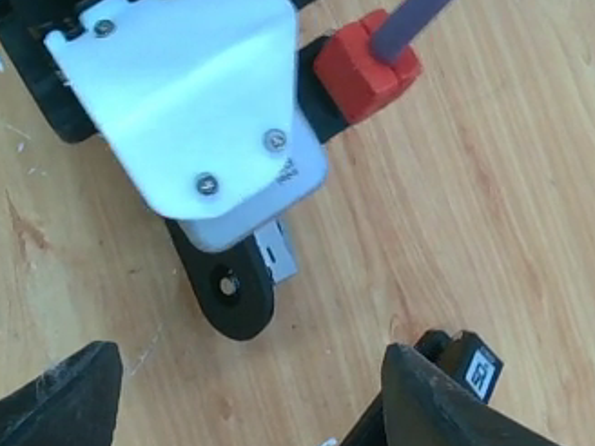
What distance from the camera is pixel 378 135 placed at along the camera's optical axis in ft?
1.22

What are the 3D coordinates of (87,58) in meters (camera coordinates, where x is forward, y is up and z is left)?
(0.177, 0.041, 0.052)

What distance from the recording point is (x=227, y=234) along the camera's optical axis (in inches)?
7.12

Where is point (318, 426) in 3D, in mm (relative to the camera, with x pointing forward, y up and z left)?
(320, -94, -10)

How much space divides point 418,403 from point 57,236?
0.711 ft

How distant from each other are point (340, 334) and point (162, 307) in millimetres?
87

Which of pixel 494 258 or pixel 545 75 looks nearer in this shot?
pixel 494 258

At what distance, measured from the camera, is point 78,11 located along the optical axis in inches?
7.38

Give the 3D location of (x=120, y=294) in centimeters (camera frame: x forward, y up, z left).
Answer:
(29.7, -3.1, 7.5)

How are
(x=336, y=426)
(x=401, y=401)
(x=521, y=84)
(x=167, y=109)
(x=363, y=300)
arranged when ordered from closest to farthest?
1. (x=401, y=401)
2. (x=167, y=109)
3. (x=336, y=426)
4. (x=363, y=300)
5. (x=521, y=84)

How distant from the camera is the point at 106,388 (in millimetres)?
135

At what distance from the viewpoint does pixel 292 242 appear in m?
0.34

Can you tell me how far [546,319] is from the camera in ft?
1.28

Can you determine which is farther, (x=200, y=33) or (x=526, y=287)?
(x=526, y=287)

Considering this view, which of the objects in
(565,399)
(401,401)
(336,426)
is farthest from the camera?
(565,399)

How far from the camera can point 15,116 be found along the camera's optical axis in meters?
0.30

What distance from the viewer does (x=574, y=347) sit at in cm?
39.4

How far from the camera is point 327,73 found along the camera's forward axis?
0.18 meters

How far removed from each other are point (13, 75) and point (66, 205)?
0.06 metres

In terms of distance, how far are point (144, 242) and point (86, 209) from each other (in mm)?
28

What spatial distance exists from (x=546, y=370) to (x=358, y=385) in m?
0.12

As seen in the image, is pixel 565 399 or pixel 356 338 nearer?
pixel 356 338
